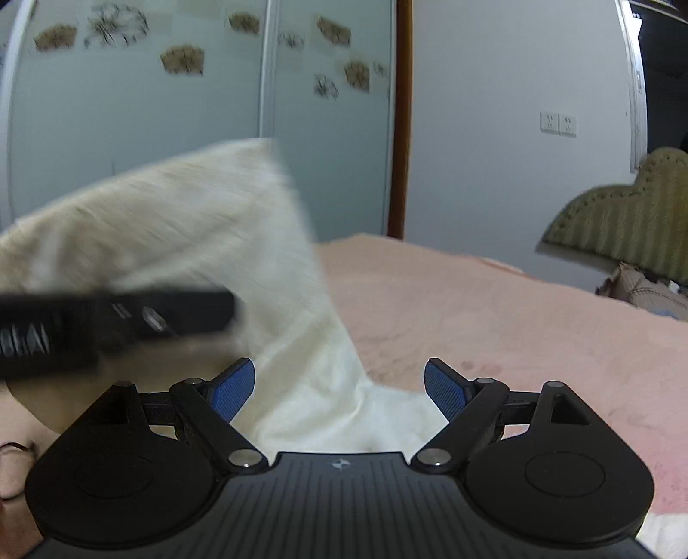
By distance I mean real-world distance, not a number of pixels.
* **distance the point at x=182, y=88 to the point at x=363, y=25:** 94.3 cm
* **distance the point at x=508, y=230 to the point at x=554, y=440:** 147.6 cm
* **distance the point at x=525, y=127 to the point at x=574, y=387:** 130.3 cm
